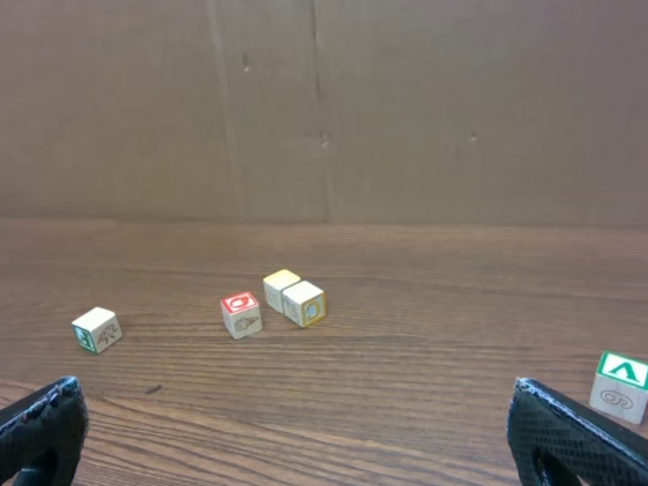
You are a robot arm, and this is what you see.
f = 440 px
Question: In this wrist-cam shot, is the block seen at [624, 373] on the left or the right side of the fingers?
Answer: right

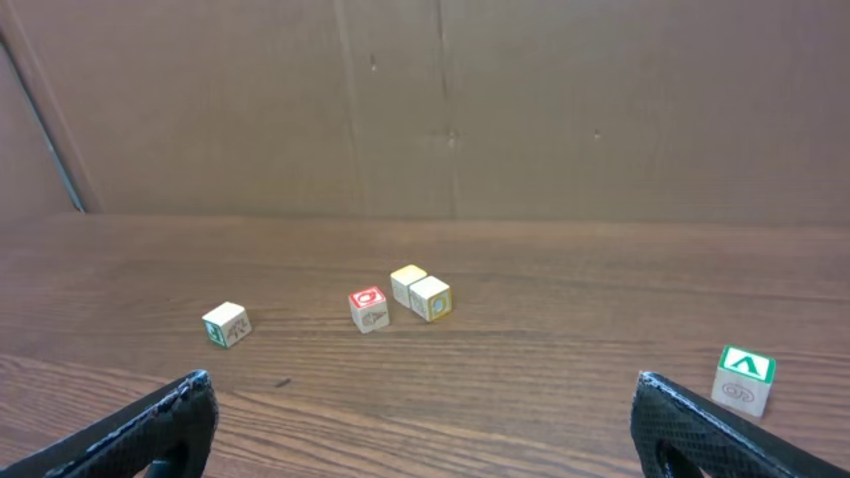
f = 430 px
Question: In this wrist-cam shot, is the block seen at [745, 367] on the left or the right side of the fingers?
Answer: right

